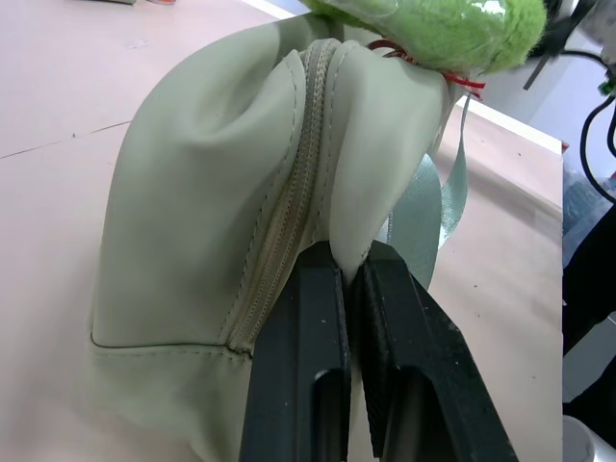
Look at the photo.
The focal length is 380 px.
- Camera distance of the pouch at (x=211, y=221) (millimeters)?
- roughly 92 millimeters
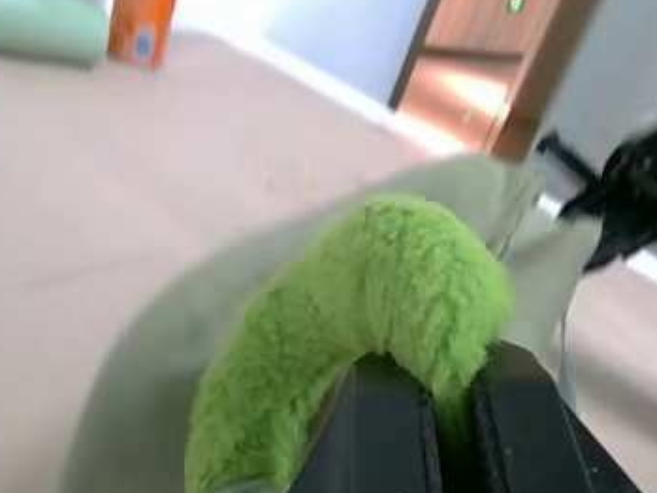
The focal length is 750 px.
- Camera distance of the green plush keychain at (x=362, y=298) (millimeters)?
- roughly 90 millimeters
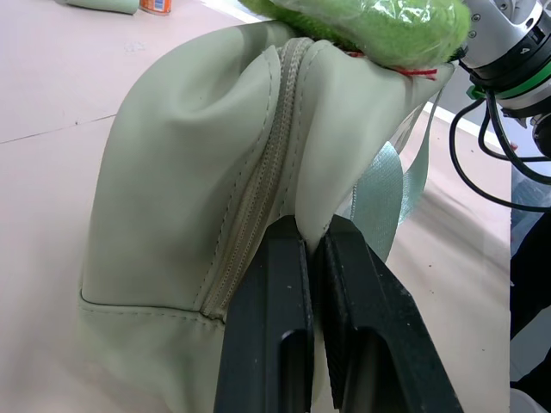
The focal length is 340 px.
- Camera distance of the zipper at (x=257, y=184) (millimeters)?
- roughly 95 millimeters
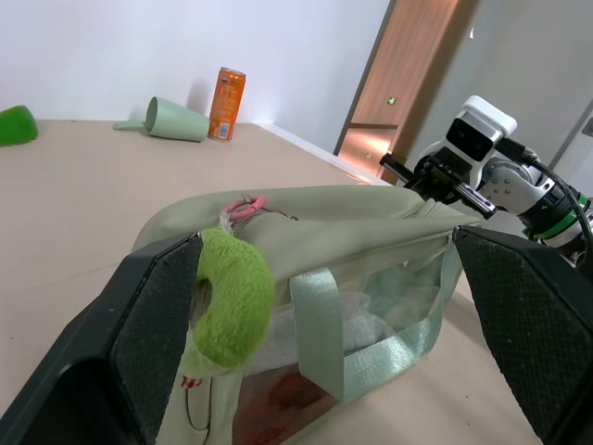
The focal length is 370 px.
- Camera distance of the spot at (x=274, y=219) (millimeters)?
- roughly 177 millimeters
